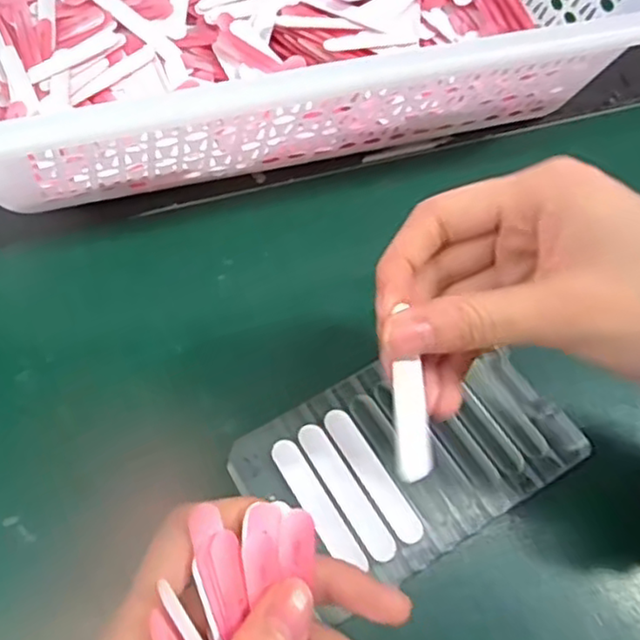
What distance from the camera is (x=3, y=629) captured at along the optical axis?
0.711ft

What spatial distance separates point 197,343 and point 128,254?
0.172ft

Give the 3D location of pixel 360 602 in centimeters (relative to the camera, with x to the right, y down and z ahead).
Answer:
(0.9, 7.6, 19.5)

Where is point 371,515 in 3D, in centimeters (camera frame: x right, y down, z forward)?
(1.5, 6.7, 24.6)

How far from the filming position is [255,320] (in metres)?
0.281

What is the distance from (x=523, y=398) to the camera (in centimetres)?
28.4

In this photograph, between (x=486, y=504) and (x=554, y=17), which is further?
(x=554, y=17)

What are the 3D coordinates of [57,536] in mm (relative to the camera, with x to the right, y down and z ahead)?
(-97, 79, 231)

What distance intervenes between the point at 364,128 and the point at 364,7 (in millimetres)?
88

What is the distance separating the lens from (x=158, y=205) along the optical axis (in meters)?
0.294

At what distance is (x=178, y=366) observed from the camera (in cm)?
26.5

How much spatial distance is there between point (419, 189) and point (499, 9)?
0.434 feet

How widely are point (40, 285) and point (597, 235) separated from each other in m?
0.210

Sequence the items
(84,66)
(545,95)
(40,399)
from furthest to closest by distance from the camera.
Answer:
(545,95), (84,66), (40,399)

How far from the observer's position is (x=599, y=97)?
374 millimetres

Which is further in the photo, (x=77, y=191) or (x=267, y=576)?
(x=77, y=191)

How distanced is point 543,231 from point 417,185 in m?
0.130

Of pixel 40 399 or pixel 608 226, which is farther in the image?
pixel 40 399

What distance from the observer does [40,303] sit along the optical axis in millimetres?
263

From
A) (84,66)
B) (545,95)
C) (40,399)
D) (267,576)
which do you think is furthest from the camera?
(545,95)

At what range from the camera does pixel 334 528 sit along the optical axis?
0.792 ft

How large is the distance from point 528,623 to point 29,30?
339mm

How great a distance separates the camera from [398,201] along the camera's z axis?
320mm
